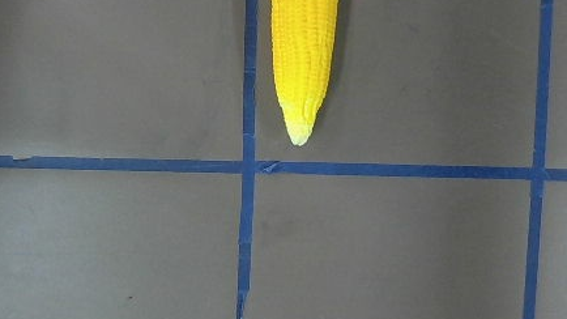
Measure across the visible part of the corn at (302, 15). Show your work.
True size ≈ 4.7 cm
Opposite edges: (272, 15), (336, 17)
Apparent size = √((336 - 272)² + (17 - 15)²) = 64 px
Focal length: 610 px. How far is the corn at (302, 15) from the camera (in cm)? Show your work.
Depth = focal length · true size / apparent size = 610 · 4.7 / 64 = 44.8 cm
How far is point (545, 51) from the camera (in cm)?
48.7
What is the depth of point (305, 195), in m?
0.493
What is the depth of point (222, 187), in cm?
49.1
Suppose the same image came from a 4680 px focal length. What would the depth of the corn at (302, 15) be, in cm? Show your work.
Depth = focal length · true size / apparent size = 4680 · 4.7 / 64 = 343.7 cm
